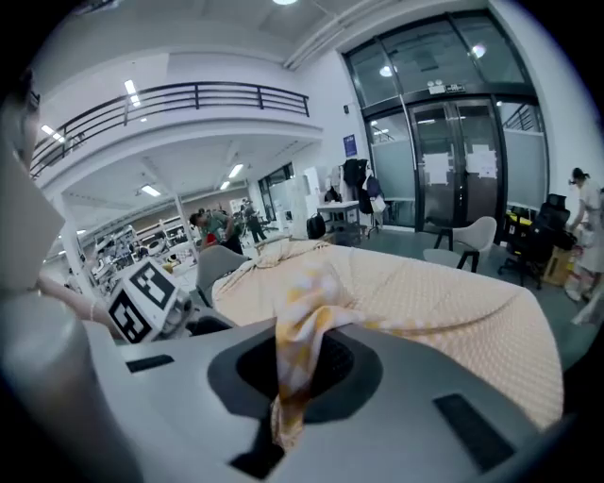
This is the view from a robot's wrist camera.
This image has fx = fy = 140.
- Which one is more distant from the lens: the surface at 376,167 or the surface at 429,294?
- The surface at 376,167 is farther.
- Compared with the surface at 361,209, is the surface at 308,194 closer to the camera? (Y/N)
- N.
- Would you say the surface at 336,199 is behind the surface at 387,303, depth-wise, from the camera's view? (Y/N)
- Y.
- how far is the surface at 308,194 from the surface at 429,294 in real life
- 3.69 metres
